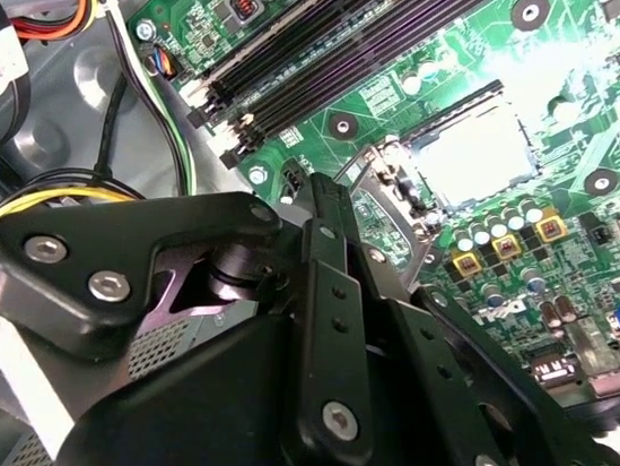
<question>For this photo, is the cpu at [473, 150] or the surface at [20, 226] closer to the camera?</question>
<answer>The surface at [20, 226].</answer>
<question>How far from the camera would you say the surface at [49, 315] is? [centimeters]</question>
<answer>6.7 cm.</answer>
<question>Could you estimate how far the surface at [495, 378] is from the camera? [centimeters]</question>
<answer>10.3 cm.</answer>
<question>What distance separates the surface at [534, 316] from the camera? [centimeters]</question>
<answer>22.4 cm.</answer>
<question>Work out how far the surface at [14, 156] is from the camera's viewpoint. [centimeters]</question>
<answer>21.9 cm.</answer>
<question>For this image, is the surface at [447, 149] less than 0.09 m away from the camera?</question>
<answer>No.</answer>
